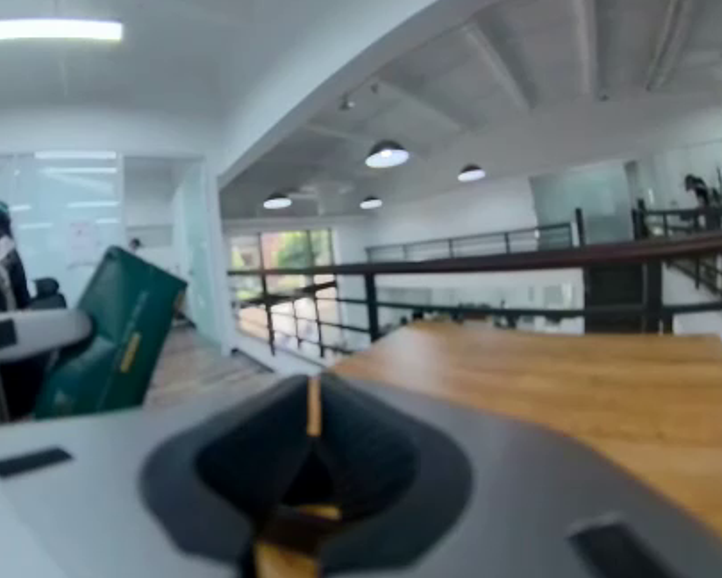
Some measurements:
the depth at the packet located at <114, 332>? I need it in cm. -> 17.0 cm
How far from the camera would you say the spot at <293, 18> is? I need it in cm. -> 143.5 cm
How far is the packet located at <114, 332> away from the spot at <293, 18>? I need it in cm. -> 251.8 cm
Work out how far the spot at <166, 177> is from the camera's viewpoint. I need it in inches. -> 173.6 in
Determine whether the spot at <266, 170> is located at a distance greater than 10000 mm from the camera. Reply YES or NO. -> NO
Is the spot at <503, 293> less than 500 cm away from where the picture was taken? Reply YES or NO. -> NO
